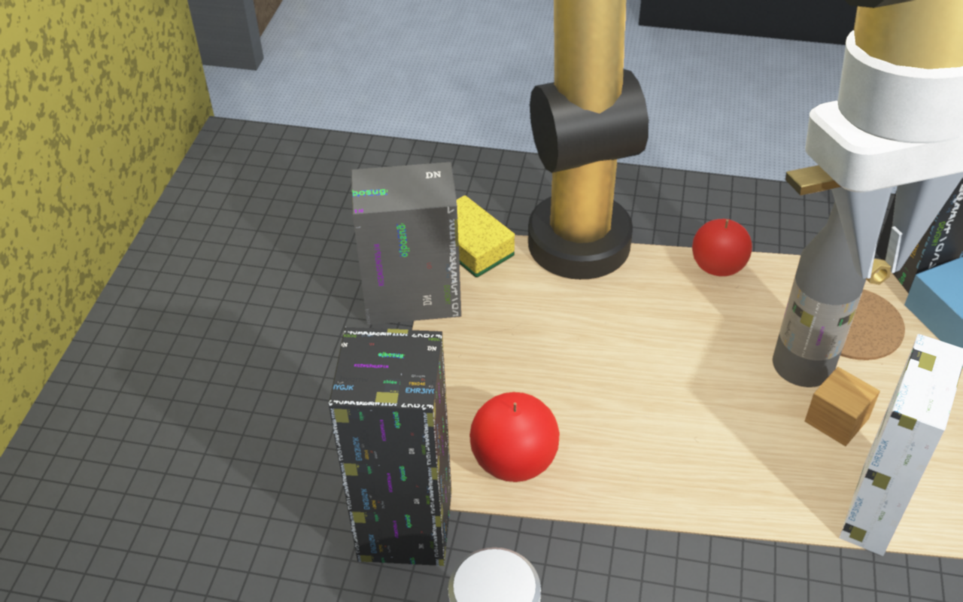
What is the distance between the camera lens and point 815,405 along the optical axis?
991 millimetres

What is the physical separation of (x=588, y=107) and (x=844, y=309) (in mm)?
297

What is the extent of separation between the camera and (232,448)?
3.302ft

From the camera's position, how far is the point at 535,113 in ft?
3.508

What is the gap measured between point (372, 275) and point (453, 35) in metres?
2.060

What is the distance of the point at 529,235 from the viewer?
116.1cm

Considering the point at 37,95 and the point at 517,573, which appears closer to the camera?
the point at 517,573

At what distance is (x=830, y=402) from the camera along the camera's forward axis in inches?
38.45

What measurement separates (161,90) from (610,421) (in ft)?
2.068

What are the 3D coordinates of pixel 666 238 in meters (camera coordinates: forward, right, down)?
(1.194, 0.204, -0.068)

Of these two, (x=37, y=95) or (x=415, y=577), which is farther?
(x=37, y=95)

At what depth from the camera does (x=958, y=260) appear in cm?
109.7

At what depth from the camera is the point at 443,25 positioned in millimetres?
3029

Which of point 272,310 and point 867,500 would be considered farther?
point 272,310

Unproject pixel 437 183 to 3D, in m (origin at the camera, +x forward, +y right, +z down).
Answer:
(1.026, -0.042, -0.111)

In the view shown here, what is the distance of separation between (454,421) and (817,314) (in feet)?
1.133

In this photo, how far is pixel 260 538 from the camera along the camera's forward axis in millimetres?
939
